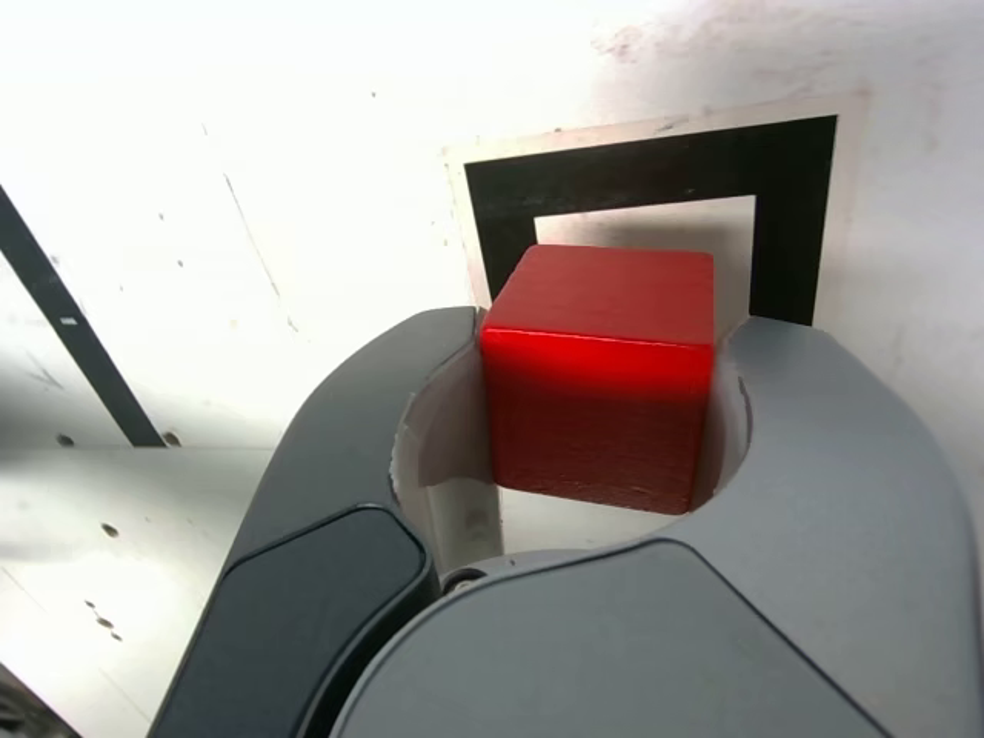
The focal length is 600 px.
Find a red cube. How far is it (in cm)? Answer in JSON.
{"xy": [598, 371], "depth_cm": 10.5}
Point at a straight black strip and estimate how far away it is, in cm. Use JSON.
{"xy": [62, 322], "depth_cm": 24.6}
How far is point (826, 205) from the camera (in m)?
0.160
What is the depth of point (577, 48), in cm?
15.1
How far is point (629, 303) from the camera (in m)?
0.112
